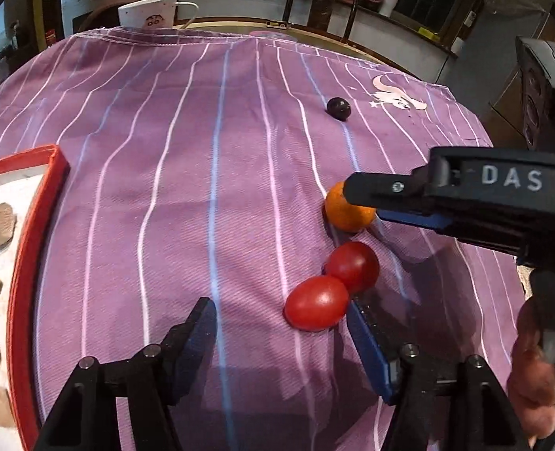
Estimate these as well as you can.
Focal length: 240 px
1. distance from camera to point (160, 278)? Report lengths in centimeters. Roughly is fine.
It's about 13 centimeters away.
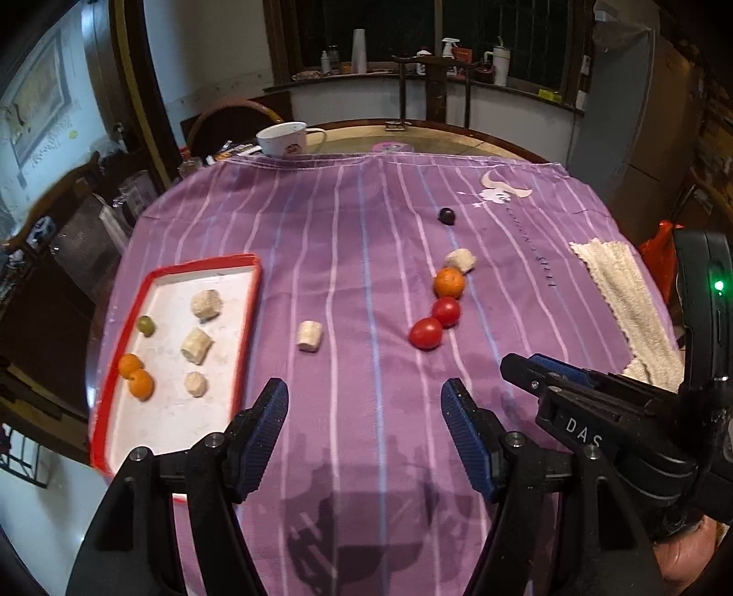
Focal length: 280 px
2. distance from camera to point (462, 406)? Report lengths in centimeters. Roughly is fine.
It's about 9 centimeters away.
